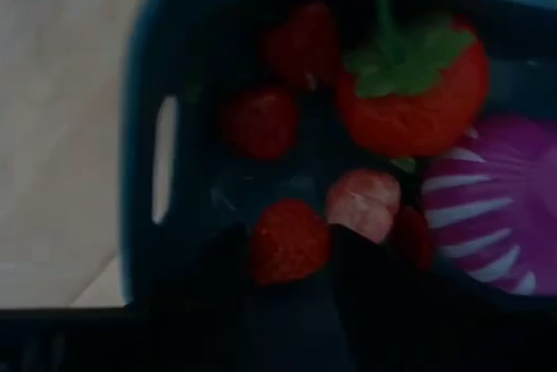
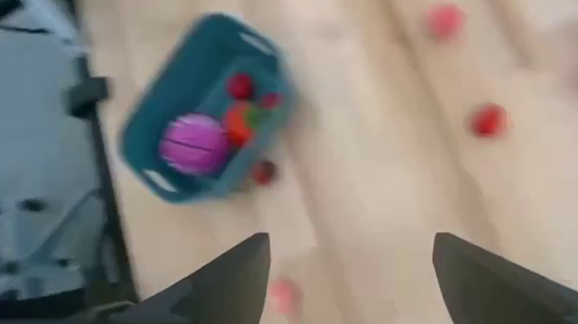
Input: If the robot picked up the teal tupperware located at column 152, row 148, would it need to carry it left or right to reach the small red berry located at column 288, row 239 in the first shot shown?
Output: right
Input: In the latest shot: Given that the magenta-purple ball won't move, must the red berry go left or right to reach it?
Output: left
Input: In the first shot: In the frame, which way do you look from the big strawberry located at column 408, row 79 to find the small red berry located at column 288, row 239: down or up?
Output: down
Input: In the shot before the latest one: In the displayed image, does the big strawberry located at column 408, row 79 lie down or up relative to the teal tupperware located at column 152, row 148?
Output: up
